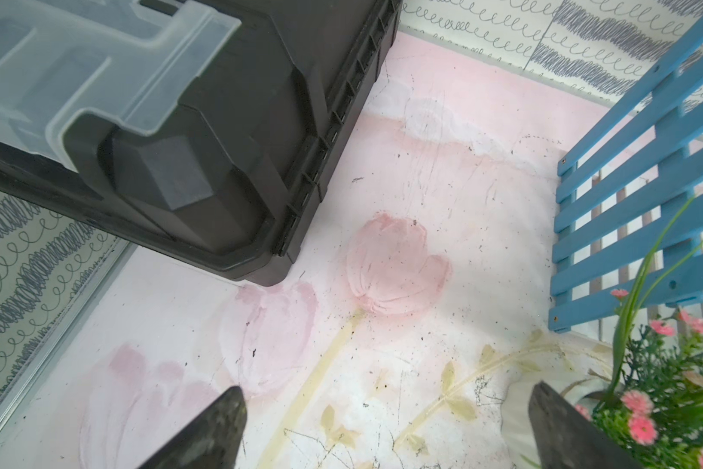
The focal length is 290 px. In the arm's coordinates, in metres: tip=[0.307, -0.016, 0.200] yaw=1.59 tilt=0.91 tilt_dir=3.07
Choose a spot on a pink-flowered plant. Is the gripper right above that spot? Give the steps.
Pink-flowered plant: at (674, 412)
Going straight down, the gripper lands at: (363, 389)
Offset right in the picture ≈ 0.171 m
Offset up in the picture ≈ -0.009 m
Picture right, in the arm's axes = (cos(yaw), sin(yaw)) = (cos(1.59), sin(1.59)) = (-0.019, 1.000)
Picture up, in the arm's axes = (-sin(yaw), cos(yaw)) = (-1.000, -0.019)
Move = offset right · picture right + offset up · picture up = 0.171 · (-0.019, 1.000) + (-0.009) · (-1.000, -0.019) = (0.006, 0.171) m
Goal = tip + move = (0.307, -0.016) + (0.006, 0.171) = (0.313, 0.155) m
Distance to move = √(0.006² + 0.171²) = 0.171 m
Lined up (within 0.02 m)? 0.171 ≥ 0.02, so no
